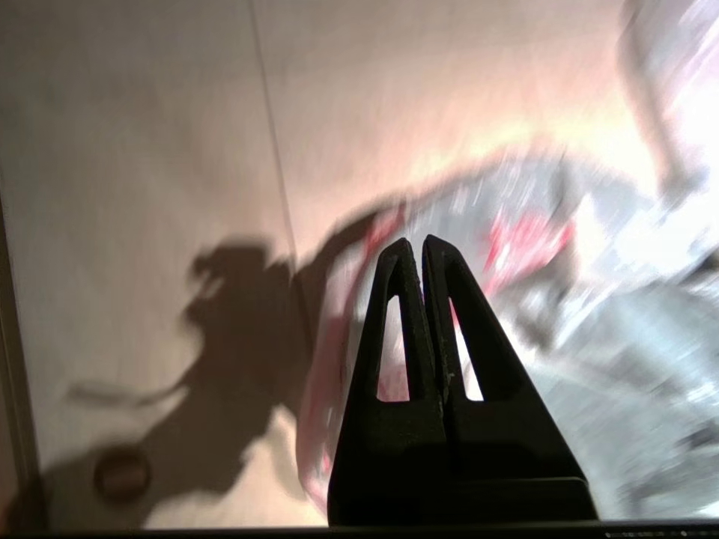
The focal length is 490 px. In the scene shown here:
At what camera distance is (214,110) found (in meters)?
0.581

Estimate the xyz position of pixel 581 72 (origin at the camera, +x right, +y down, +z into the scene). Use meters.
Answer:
(0.285, -0.253, 0.612)

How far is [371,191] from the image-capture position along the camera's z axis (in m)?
0.589

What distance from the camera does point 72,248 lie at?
1.845 ft

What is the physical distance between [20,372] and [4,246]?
0.141 m

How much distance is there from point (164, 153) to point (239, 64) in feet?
0.455

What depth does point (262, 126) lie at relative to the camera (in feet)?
1.916

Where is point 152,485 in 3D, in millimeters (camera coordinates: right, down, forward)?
(-232, 243, 547)

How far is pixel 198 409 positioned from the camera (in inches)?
21.97

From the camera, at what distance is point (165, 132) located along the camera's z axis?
57.6cm

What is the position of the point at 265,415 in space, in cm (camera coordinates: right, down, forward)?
(-10.8, 16.9, 56.1)

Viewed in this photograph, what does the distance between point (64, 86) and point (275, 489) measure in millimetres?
528

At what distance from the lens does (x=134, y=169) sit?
0.572 metres

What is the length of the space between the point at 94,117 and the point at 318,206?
27.8 centimetres

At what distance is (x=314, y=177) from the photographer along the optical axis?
58.5cm

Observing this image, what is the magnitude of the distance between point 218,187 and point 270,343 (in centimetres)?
19.2

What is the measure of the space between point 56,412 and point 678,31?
843 millimetres

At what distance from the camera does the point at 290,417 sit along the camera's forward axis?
0.567 meters
